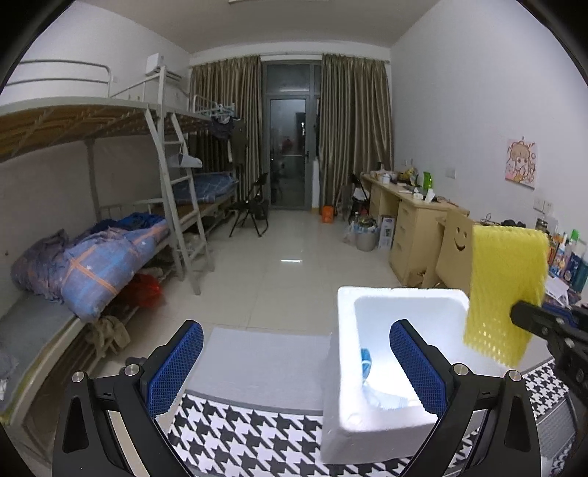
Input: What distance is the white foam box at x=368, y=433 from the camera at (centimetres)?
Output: approximately 11.2 centimetres
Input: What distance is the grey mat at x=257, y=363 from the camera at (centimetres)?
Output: approximately 33.8 centimetres
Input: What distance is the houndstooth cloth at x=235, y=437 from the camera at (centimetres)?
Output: approximately 21.7 centimetres
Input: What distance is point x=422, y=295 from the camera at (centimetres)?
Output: approximately 24.1 centimetres
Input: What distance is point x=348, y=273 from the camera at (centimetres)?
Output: approximately 202.9 centimetres
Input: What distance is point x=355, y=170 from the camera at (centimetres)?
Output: approximately 331.8 centimetres
